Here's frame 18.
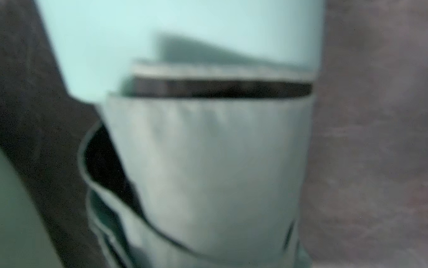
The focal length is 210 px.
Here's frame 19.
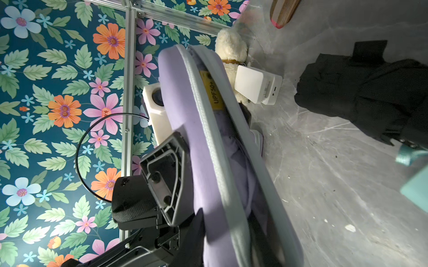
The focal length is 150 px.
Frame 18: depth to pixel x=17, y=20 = 2.8 in
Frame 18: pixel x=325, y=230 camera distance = 3.3 in
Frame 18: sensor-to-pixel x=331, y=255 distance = 3.4 in
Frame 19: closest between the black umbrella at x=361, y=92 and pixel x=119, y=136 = The black umbrella at x=361, y=92
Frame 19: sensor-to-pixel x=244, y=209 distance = 3.2 in
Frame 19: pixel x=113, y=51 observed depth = 21.4 in
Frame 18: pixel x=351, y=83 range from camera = 2.3 in
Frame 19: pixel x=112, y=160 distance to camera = 21.8 in
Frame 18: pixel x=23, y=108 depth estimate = 3.4 in
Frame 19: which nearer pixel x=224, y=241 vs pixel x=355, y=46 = Pixel x=224, y=241
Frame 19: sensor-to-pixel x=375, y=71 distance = 6.2 in
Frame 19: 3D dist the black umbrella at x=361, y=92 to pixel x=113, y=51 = 27.7 in
